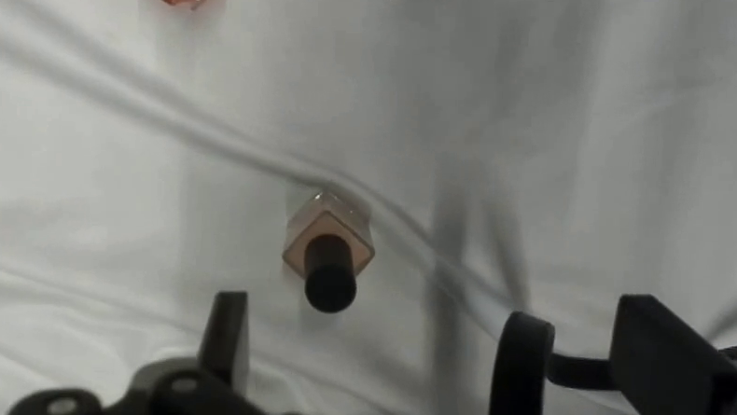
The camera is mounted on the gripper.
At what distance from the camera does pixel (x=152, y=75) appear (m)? roughly 0.282 m
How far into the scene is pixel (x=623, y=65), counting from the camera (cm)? roughly 29.2 cm
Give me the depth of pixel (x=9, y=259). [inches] roughly 11.5 in
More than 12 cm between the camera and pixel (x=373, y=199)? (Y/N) Y
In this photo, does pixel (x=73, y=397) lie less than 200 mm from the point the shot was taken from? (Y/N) Y
